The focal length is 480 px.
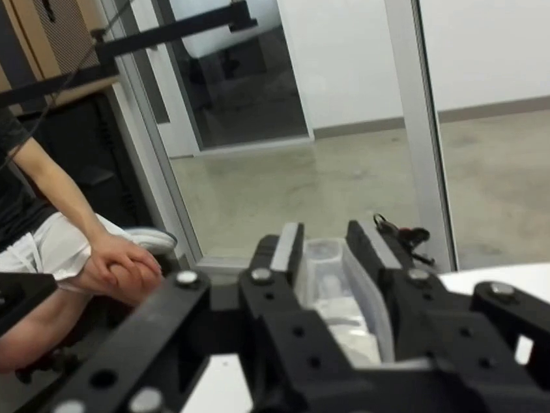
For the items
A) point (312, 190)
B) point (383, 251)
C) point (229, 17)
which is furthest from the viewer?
point (312, 190)

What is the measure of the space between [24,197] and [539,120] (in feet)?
9.20

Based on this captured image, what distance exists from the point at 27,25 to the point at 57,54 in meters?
0.20

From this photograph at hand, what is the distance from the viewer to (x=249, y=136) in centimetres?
394.0

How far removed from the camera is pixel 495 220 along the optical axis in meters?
2.17

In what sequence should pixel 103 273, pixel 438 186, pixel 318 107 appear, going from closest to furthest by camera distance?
1. pixel 103 273
2. pixel 438 186
3. pixel 318 107

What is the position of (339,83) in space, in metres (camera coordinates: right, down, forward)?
(0.448, -0.858, 3.387)

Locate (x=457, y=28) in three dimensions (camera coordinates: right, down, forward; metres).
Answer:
(1.049, -1.029, 2.854)

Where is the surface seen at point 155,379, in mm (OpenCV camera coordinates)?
(-24, 35, 95)

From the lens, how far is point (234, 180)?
365.3cm

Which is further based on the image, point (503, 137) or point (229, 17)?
point (503, 137)

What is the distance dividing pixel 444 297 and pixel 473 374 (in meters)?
0.04

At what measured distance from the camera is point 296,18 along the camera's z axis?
3.26m

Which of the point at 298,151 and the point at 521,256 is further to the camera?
the point at 298,151

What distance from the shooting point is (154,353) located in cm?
9.4

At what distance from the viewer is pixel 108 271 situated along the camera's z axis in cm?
98.4

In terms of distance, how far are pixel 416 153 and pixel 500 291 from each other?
172.1 centimetres

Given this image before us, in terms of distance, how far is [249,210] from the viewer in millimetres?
3083

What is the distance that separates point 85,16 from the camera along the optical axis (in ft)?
8.38

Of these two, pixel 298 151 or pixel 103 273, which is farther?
pixel 298 151

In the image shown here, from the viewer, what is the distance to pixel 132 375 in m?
0.09

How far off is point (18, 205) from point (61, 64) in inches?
42.08

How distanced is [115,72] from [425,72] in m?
1.14
